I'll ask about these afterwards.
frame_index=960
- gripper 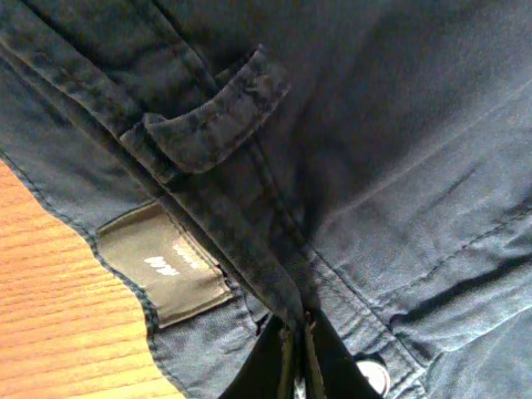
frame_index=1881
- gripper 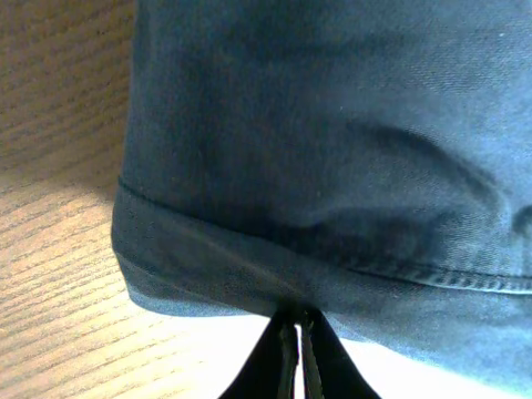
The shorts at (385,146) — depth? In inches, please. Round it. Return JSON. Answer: {"value_in": 5}
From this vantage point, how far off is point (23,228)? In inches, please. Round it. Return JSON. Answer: {"value_in": 4}
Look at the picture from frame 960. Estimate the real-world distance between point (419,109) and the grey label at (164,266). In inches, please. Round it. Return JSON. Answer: {"value_in": 4}
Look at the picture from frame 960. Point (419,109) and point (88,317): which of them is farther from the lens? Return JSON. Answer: {"value": "point (88,317)"}
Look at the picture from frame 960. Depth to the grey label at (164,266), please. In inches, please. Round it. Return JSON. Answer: {"value_in": 5}
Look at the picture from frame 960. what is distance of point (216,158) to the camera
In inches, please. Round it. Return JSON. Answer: {"value_in": 4}
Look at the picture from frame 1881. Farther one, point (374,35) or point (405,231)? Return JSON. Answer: {"value": "point (405,231)"}
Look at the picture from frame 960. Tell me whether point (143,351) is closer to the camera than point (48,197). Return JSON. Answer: {"value": false}
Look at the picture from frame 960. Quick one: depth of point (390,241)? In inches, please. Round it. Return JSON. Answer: {"value_in": 5}
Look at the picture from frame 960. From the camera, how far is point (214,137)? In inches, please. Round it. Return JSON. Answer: {"value_in": 4}
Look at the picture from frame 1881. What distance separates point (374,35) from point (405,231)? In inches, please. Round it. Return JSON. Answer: {"value_in": 3}
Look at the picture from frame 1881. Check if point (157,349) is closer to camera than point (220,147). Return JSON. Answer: {"value": false}
